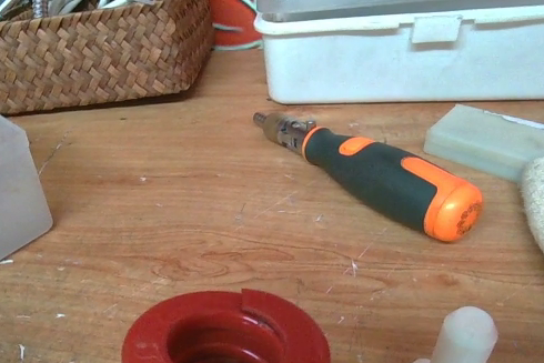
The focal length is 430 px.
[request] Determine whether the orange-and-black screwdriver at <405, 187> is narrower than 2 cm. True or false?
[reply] false
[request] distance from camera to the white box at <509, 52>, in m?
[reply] 0.314 m
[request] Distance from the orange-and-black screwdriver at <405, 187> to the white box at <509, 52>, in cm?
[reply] 17.6 cm
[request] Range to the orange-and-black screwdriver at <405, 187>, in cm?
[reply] 23.2 cm
